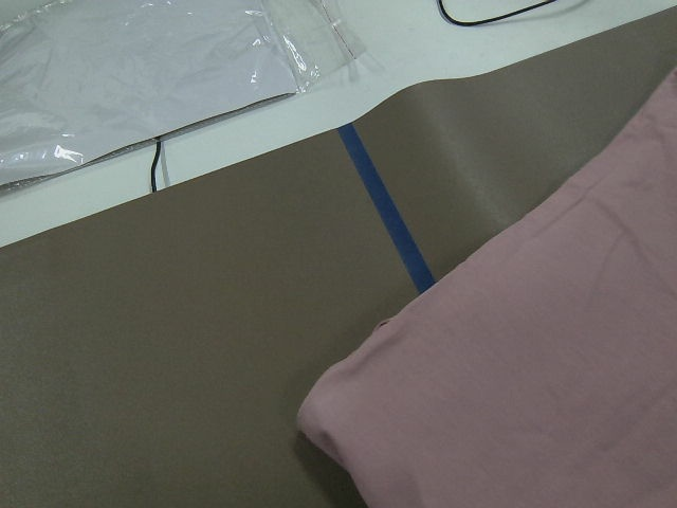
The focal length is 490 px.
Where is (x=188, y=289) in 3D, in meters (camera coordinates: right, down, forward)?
(-0.082, 0.018, 0.268)

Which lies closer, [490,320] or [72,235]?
[490,320]

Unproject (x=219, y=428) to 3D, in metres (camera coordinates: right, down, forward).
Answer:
(-0.055, 0.079, 0.227)

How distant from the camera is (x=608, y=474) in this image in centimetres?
19.6

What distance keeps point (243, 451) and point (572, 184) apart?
217 mm

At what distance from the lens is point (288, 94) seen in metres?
0.49

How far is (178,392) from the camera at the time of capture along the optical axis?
0.784 ft

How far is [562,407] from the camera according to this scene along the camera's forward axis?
8.31 inches

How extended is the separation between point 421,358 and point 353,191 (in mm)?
107

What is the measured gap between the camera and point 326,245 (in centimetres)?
27.0

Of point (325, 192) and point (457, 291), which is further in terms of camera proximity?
point (325, 192)

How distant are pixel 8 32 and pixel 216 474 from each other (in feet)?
2.09

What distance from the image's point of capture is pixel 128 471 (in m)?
0.22

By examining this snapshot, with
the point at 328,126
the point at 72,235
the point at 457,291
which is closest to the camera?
the point at 457,291

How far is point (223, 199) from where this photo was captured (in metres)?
0.30

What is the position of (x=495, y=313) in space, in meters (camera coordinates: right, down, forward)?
(0.075, 0.027, 0.237)

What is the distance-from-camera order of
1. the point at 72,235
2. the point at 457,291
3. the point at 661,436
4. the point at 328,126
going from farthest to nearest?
1. the point at 328,126
2. the point at 72,235
3. the point at 457,291
4. the point at 661,436

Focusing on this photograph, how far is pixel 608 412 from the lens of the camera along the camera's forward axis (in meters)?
0.21

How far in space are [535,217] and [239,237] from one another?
16.2 centimetres

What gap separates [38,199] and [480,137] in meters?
0.40

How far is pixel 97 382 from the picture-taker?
0.811 feet

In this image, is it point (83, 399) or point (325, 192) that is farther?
point (325, 192)

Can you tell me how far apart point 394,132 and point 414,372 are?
5.92 inches
